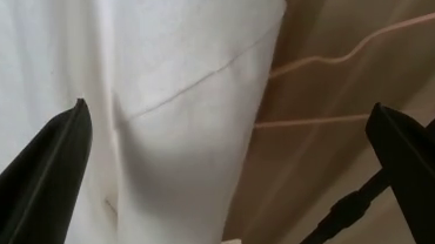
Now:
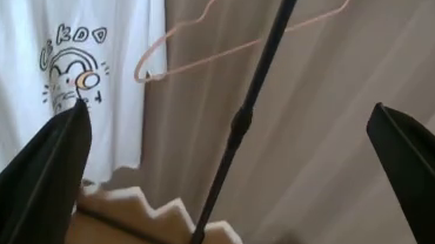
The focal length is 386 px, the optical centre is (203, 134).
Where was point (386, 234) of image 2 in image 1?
out of view
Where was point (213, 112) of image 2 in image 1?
[314, 165]
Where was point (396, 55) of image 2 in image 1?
out of view
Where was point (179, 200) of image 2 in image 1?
[242, 240]
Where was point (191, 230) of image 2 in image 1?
out of view
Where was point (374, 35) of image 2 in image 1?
out of view
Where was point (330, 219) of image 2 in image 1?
out of view
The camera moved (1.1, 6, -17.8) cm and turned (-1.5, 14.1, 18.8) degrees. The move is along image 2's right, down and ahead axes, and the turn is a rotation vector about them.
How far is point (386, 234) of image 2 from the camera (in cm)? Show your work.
Same point in image 1: out of view, so can't triangulate
Depth ≈ 112.3 cm
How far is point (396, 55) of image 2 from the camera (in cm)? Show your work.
Same point in image 1: out of view, so can't triangulate
Depth ≈ 73.4 cm
